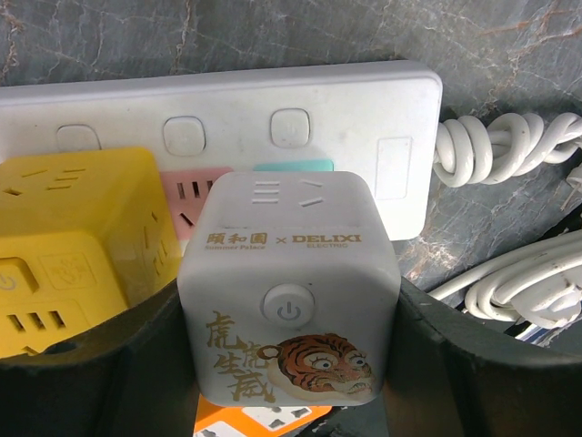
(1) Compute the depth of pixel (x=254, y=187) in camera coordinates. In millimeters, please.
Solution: Maybe 131 millimeters.
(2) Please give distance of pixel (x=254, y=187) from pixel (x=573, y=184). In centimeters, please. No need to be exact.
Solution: Straight line: 18 centimeters.
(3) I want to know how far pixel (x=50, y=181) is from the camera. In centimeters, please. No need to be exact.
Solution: I'd estimate 13 centimeters.
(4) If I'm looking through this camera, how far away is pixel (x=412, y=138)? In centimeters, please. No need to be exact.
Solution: About 16 centimeters from the camera.
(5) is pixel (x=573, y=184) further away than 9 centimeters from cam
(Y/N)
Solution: Y
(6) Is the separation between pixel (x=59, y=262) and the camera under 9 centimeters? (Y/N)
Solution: N
